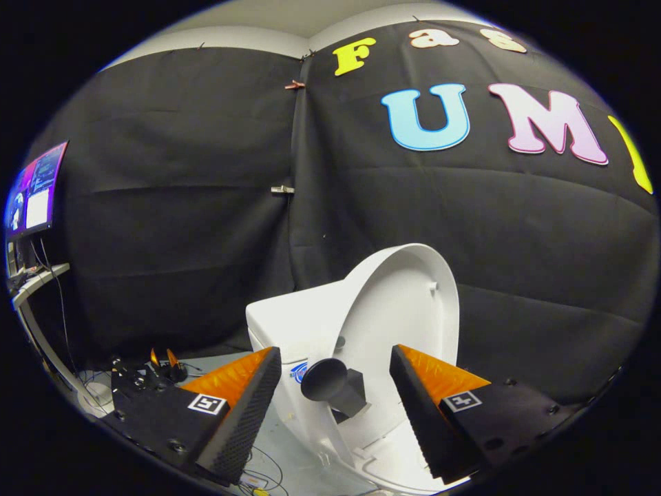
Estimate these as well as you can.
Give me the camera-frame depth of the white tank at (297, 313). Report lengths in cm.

The white tank at (297, 313) sits 25.2 cm from the camera.

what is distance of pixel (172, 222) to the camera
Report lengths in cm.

Pixel (172, 222) sits 76.3 cm from the camera.

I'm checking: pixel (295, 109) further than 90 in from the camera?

No

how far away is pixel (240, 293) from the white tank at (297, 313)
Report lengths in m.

Straight-line distance, the white tank at (297, 313) to pixel (240, 293): 0.869 m.

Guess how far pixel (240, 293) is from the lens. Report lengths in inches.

Looking through the camera, pixel (240, 293) is about 39.7 in away.

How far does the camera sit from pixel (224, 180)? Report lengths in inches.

The distance between the lens and pixel (224, 180) is 34.8 in.

